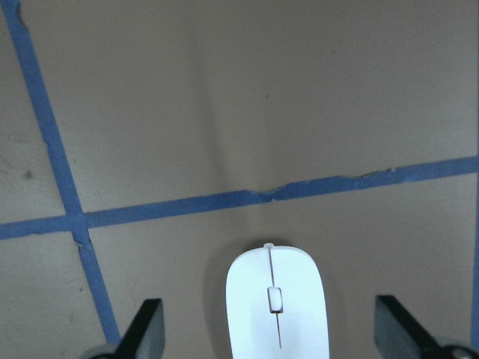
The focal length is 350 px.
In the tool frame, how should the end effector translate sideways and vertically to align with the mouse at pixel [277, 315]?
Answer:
Right by 0.9 cm; down by 2.3 cm.
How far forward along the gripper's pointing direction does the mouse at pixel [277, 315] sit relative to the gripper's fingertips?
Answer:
3.4 cm.
